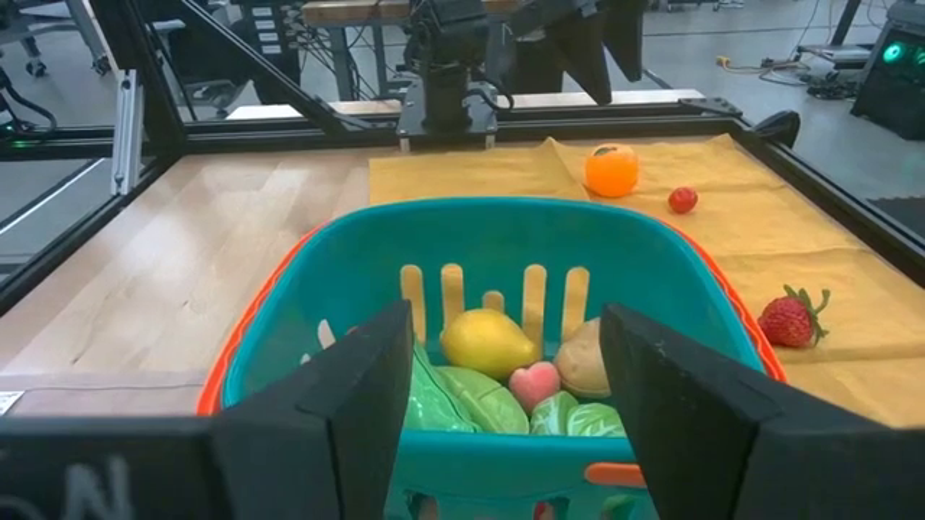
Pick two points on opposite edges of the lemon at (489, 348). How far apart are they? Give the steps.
True size ~ 4.5 cm
Edges: (456, 317), (512, 371)
Size in pixels = sqrt((512 - 456)**2 + (371 - 317)**2) = 78 px
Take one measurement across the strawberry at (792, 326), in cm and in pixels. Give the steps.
True size ~ 3.8 cm
Edges: (792, 347), (794, 291)
Size in pixels = sqrt((794 - 792)**2 + (347 - 291)**2) = 56 px
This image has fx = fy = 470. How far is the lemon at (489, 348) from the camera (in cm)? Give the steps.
Depth = focal length * true size / size in pixels = 470 * 4.5 / 78 = 27.1 cm
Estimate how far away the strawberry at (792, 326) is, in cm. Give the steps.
Depth = focal length * true size / size in pixels = 470 * 3.8 / 56 = 31.9 cm
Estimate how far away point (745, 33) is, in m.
3.99
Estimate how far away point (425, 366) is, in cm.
23.3
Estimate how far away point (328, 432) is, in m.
0.06
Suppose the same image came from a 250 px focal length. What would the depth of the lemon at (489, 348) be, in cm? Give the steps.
Depth = focal length * true size / size in pixels = 250 * 4.5 / 78 = 14.4 cm
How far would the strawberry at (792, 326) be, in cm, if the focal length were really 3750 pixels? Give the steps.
Depth = focal length * true size / size in pixels = 3750 * 3.8 / 56 = 254.5 cm
